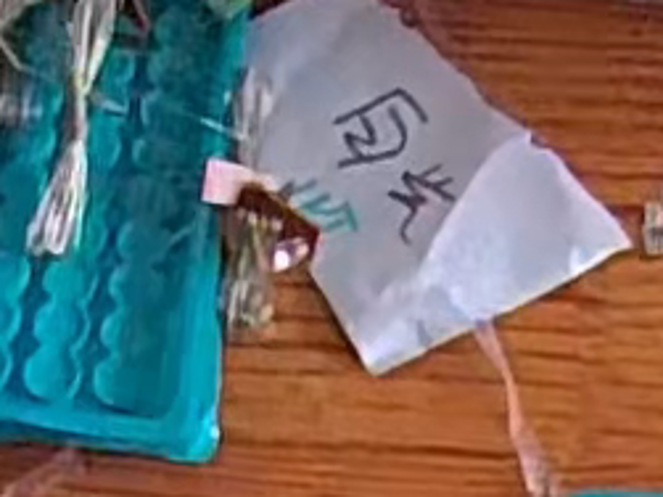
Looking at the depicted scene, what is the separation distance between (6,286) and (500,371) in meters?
0.115

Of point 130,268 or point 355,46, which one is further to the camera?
point 355,46

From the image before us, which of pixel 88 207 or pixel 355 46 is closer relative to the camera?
pixel 88 207

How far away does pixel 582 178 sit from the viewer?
0.383 meters

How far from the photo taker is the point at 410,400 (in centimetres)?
36.6

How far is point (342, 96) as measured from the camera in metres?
0.391

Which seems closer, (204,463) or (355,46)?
(204,463)

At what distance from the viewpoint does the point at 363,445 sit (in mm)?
363

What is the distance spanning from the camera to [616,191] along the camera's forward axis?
0.385 metres

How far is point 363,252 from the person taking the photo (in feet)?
1.232

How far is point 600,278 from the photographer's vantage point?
0.379 m

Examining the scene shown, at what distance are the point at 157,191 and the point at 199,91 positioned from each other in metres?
0.028

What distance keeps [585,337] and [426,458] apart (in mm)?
49

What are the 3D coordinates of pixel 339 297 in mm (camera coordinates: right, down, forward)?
(2, 12, 371)

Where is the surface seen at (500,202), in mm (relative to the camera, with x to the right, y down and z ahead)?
(41, -11, 379)

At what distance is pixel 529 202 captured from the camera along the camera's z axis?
0.379m

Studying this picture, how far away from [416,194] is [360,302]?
31 millimetres

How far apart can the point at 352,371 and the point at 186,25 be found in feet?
0.304

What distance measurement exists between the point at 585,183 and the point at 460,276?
4.0cm

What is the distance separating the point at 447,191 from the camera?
1.248 feet

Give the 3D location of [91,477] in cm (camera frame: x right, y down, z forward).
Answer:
(-5.5, 5.2, 35.9)
